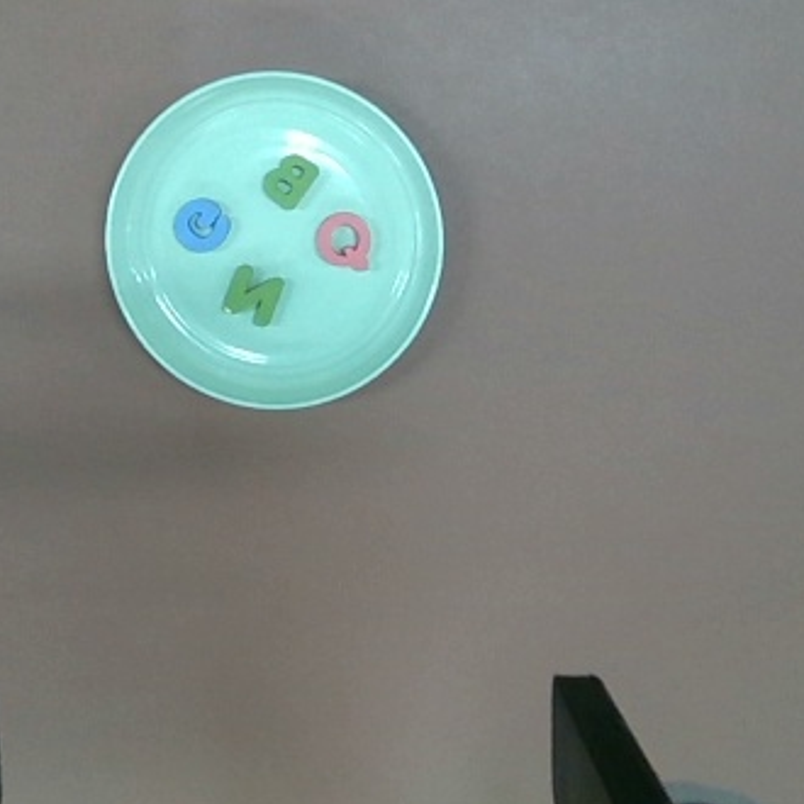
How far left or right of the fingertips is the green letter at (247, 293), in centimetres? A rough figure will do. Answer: left by 4 centimetres
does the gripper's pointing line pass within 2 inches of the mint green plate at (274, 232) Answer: nope
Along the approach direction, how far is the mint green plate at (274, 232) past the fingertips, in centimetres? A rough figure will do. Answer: about 42 centimetres
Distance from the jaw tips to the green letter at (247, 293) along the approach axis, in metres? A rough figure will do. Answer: about 0.42 metres
